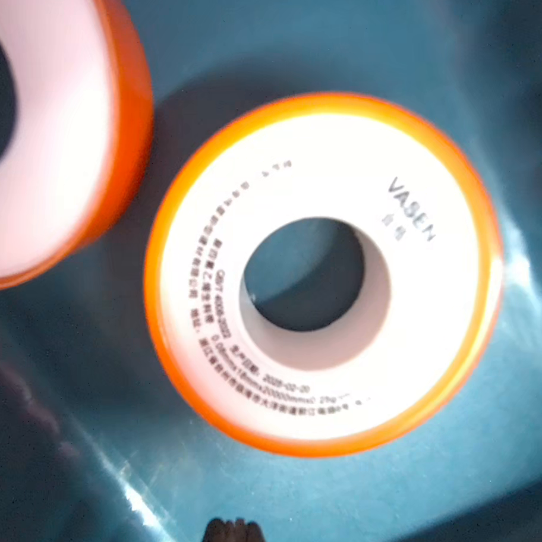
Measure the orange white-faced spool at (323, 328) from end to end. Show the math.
Real size ≈ 6.7 cm
Edges: (323, 94), (323, 456)
Size in pixels = 456 − 94 = 362 px
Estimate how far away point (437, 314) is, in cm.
7.9
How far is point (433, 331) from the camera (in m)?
0.08
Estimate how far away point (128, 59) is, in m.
0.08
